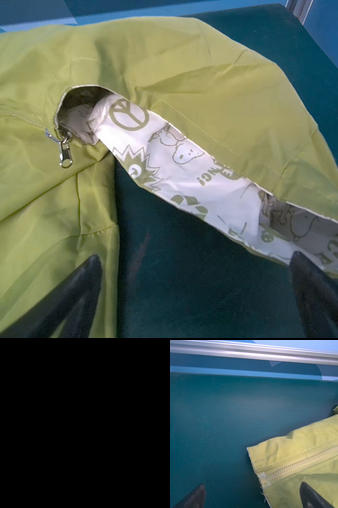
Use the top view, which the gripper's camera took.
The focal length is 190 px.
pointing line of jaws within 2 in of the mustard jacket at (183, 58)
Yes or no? No.
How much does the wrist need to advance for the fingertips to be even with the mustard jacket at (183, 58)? About 117 mm along the axis.
